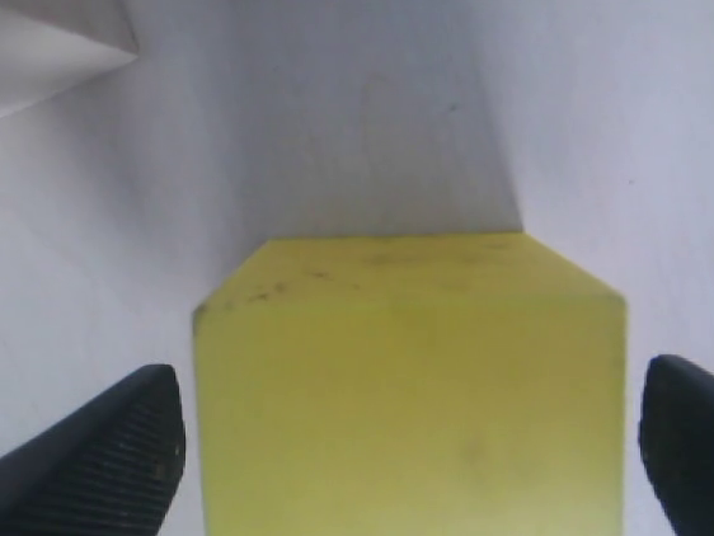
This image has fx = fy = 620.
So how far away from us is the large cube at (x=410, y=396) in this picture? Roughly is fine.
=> 85 millimeters or so.
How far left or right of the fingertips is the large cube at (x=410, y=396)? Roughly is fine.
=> Should be 1 millimeter to the left.
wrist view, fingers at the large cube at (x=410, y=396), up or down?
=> Camera frame says up.
